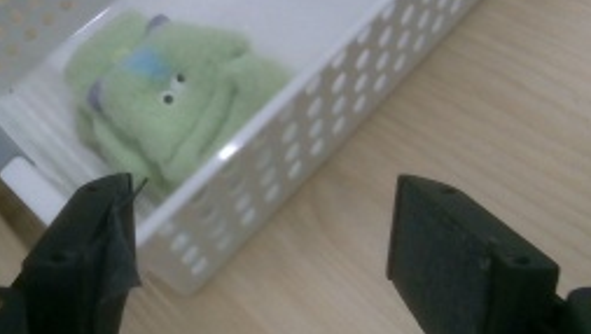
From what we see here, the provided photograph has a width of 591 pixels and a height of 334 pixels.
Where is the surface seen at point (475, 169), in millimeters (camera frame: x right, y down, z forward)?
(79, 1, 243)

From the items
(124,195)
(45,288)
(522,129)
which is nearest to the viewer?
(45,288)

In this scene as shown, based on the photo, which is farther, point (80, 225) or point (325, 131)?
point (325, 131)

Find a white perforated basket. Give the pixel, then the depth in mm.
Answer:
(374, 24), 195 mm

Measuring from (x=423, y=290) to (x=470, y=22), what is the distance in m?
0.220

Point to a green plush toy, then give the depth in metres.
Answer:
(174, 106), 0.269 metres

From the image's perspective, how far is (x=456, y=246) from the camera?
0.086 m

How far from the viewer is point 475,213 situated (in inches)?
3.52

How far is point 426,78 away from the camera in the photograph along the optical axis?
0.881 ft

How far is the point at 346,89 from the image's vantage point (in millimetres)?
210

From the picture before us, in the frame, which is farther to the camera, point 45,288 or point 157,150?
point 157,150

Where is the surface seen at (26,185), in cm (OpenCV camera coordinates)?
(-9.6, 0.7, 16.9)

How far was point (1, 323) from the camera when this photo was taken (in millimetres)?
57

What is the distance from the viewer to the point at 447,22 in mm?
254

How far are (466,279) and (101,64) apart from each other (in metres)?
0.270

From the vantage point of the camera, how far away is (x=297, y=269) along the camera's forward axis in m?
0.229

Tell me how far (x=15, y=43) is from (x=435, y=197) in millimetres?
287

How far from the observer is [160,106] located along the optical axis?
269 millimetres
